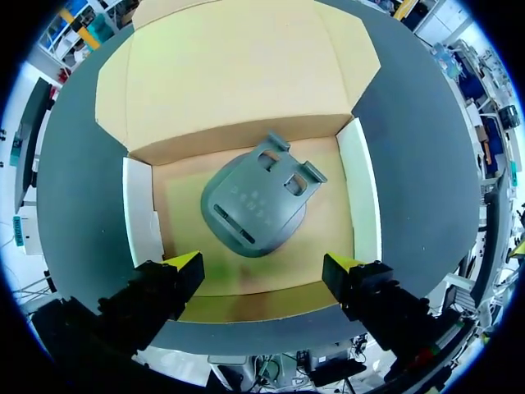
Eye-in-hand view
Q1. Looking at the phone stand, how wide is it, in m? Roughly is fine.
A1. roughly 0.09 metres

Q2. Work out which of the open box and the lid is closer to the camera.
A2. the lid

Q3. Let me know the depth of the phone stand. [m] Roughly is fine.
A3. 0.13 metres from the camera.

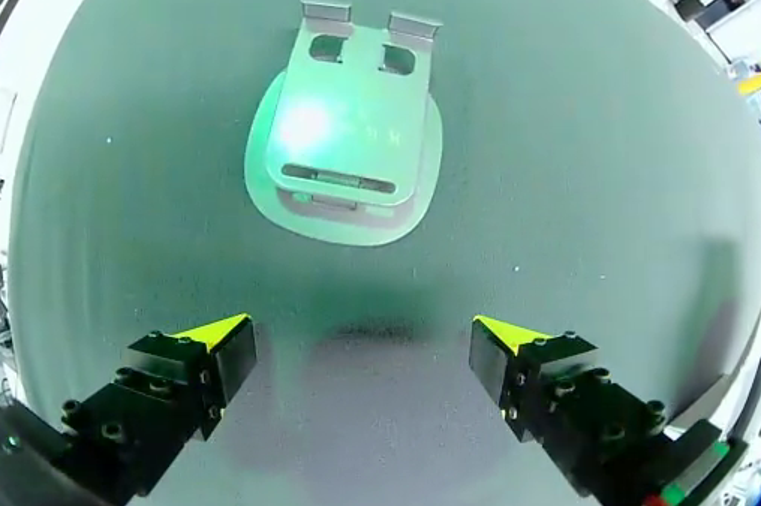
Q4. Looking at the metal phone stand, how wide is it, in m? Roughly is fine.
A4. roughly 0.08 metres

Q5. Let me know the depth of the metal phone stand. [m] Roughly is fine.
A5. 0.11 metres from the camera.

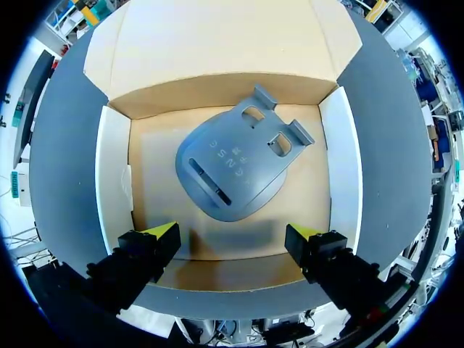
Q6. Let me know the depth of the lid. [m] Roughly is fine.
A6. 0.08 metres from the camera.

